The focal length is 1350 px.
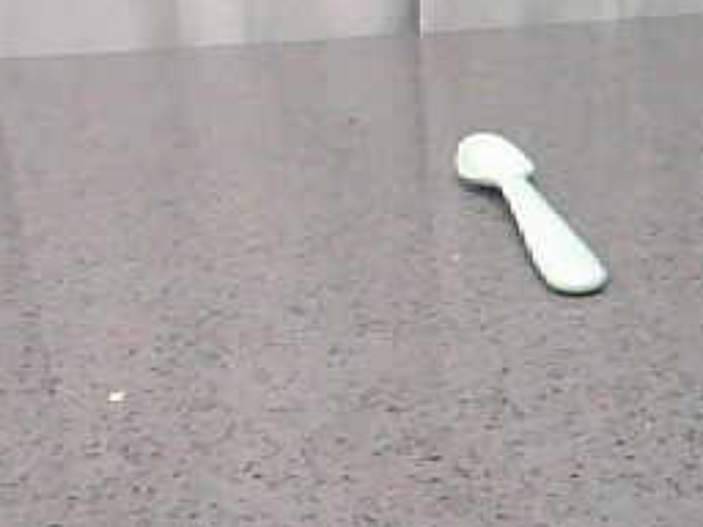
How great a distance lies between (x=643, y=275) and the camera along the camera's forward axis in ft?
1.611

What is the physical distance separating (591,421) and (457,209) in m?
0.190

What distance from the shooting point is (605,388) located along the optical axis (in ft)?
1.356

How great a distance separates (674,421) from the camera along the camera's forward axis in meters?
0.392

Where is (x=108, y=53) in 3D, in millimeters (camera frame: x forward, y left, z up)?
(870, 152, 131)

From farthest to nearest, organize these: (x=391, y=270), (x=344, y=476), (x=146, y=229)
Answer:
(x=146, y=229)
(x=391, y=270)
(x=344, y=476)

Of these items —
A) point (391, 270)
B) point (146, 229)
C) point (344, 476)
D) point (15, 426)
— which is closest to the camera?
point (344, 476)

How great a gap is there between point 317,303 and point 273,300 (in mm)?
17

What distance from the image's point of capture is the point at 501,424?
1.300ft

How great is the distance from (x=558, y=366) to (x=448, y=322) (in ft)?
0.160

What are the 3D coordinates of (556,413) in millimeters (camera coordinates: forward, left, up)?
(400, -60, -44)

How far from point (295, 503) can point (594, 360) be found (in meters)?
0.118

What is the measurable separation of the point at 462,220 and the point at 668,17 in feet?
1.267

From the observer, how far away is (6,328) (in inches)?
18.95

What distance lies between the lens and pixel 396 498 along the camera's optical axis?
14.25 inches

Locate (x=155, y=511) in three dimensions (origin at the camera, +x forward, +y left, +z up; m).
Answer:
(0.363, 0.052, -0.066)

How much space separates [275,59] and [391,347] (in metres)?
0.421

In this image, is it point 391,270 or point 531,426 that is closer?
point 531,426

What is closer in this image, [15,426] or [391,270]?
[15,426]

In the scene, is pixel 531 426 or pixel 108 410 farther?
pixel 108 410

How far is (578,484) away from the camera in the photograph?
36.2 centimetres

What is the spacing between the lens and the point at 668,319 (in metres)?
0.456

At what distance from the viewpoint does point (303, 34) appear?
887mm
